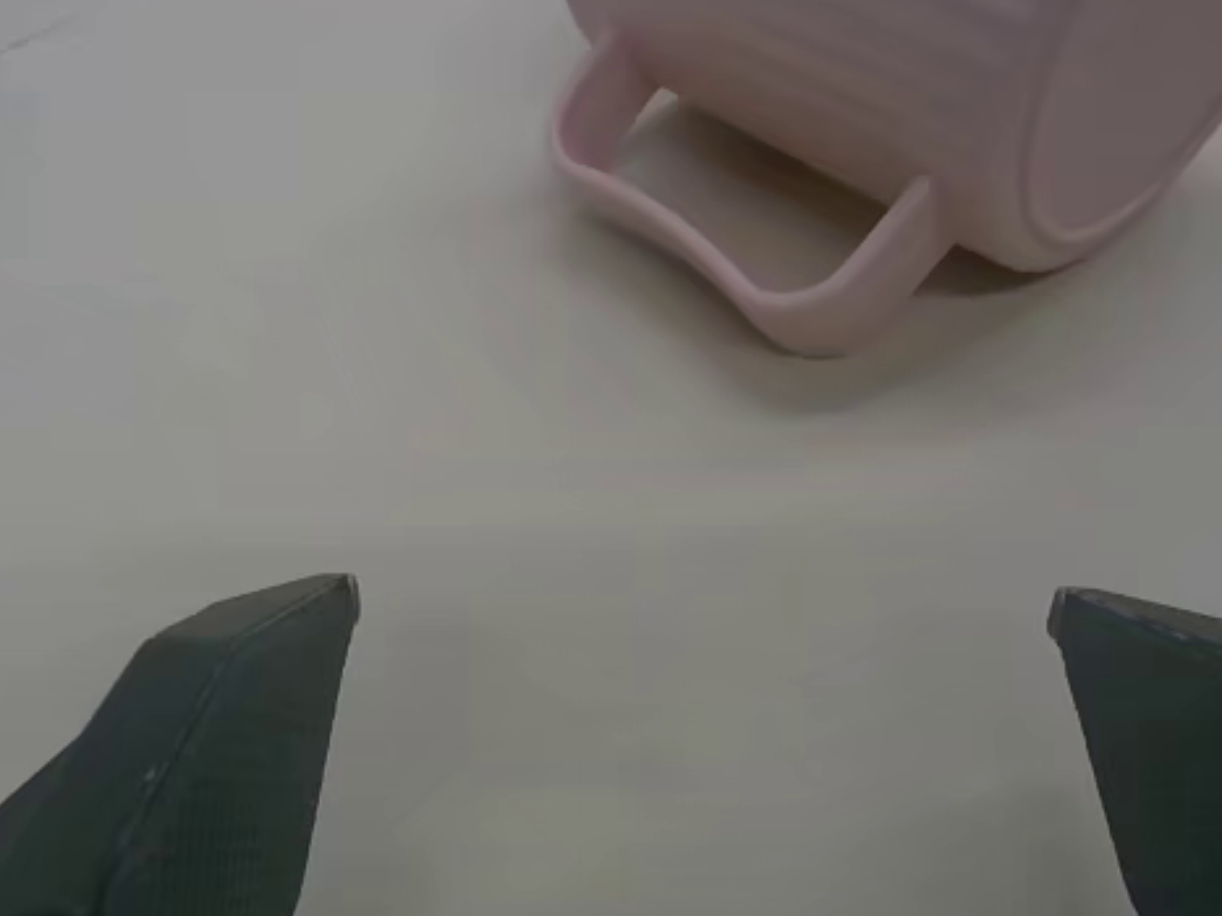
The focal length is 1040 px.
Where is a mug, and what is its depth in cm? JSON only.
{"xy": [1016, 82], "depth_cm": 12.6}
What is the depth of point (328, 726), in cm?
9.4
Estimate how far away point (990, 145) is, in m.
0.134
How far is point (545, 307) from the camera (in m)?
0.183
